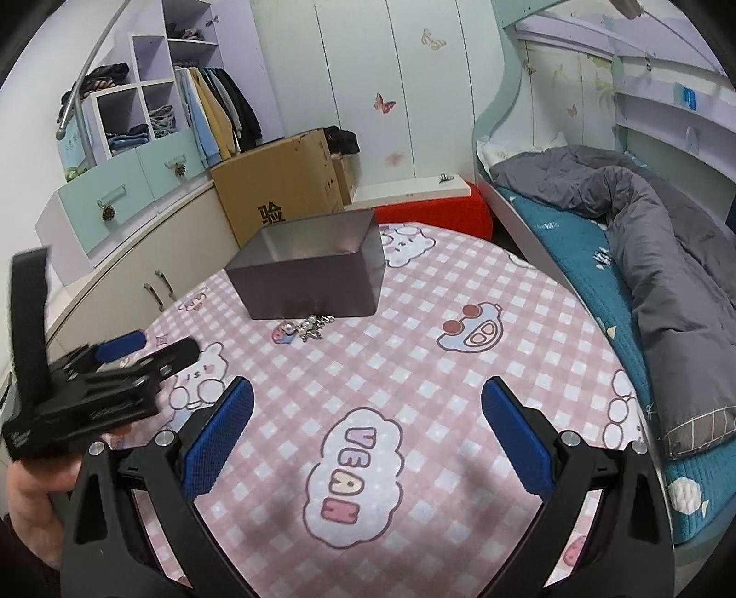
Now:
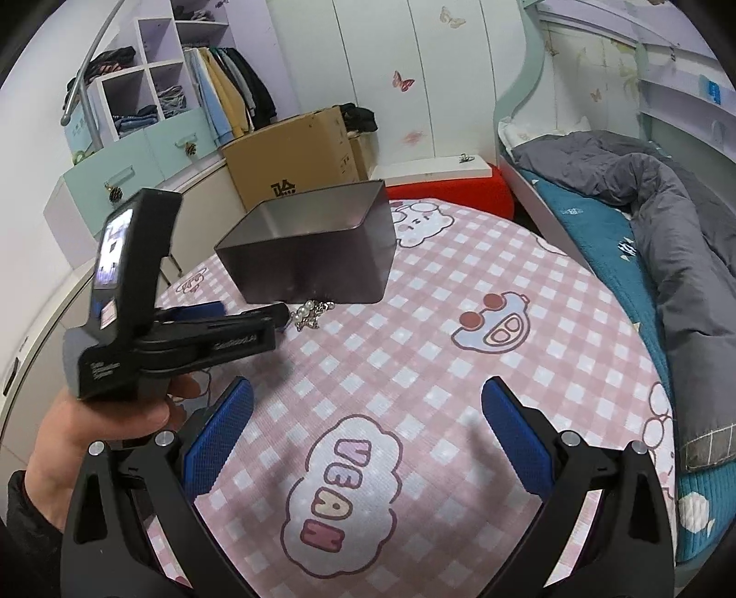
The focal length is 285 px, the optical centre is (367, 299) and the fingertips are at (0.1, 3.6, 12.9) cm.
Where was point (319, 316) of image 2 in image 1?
[321, 329]
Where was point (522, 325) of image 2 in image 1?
[496, 329]
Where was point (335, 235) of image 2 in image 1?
[334, 258]
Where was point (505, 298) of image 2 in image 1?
[481, 307]
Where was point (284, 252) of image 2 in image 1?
[286, 273]
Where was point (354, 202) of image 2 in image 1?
[349, 229]
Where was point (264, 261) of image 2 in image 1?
[269, 281]
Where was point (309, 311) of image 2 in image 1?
[313, 324]
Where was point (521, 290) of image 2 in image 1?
[495, 300]
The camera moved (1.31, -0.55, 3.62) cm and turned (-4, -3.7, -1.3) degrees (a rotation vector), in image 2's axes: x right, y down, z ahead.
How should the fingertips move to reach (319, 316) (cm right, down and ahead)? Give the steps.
Match in image 1: (321, 329)
Lens distortion: small
With the camera's turn undone = (321, 329) rotated by (4, 3.7, 1.3) degrees = (339, 308)
Shift in x = 339 − 319 = 20 px
Pixels from centre = 339 − 367 = -28 px
Depth = (focal length × move right − pixels from centre × move ahead) / shift = (285 × 1.31 − (-28) × 3.62) / 20 = (373.35 − (-101.36)) / 20 = 474.71 / 20 = 23.7 cm
Right of the camera = (x − centre x) × depth / focal length = (319 − 367) × 23.7 / 285 = -4.0 cm
Down from the camera = (y − centre y) × depth / focal length = (316 − 299) × 23.7 / 285 = 1.4 cm
Offset = (right, down, depth) − fingertips = (-4.0, 1.4, 23.7) − (0.1, 3.6, 12.9) = (-4.1, -2.2, 10.8) cm
Would the fingertips close on that exact spot? no
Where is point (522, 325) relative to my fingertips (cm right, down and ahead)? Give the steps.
Match in image 1: (496, 329)
Lens distortion: noticeable, but triangulation still works here
With the camera's turn undone = (496, 329) rotated by (4, 3.7, 1.3) degrees = (518, 313)
Shift in y = 313 − 325 = -12 px
Pixels from centre = 313 − 299 = 14 px
Depth = (focal length × move down − pixels from centre × move ahead) / shift = (285 × (-0.55) − 14 × 3.62) / (-12) = (-156.75 − 50.68) / (-12) = -207.43 / (-12) = 17.3 cm
Right of the camera ≈ 10.6 cm
Down from the camera ≈ 1.8 cm
Offset = (right, down, depth) − fingertips = (10.6, 1.8, 17.3) − (0.1, 3.6, 12.9) = (10.5, -1.8, 4.4) cm
Would the fingertips close on that exact spot? no
